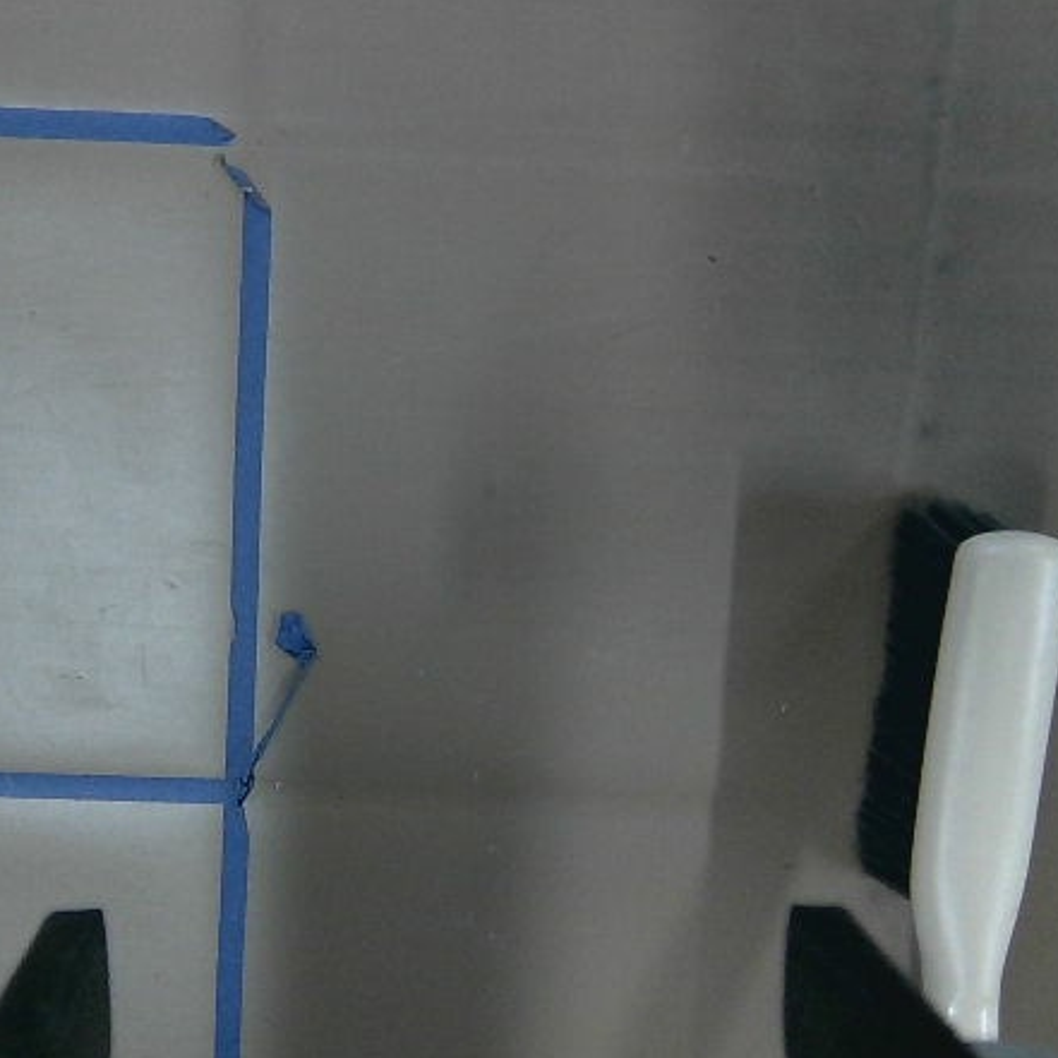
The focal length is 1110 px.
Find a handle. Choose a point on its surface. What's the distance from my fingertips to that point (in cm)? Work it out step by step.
Where the fingertips would meet: pixel (454, 930), depth ≈ 16.0 cm
Handle: pixel (1011, 588), depth ≈ 35.5 cm
Forward = object depth − fingertip depth = 35.5 − 16.0 = 19.5 cm
Right of the fingertips ≈ 19.3 cm
Down from the fingertips ≈ -3.8 cm
Total distance = √(forward² + right² + down²) = √(19.5² + 19.3² + (-3.8)²) = 27.7 cm
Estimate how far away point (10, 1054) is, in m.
0.111
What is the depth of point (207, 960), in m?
0.428
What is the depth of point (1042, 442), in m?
0.404
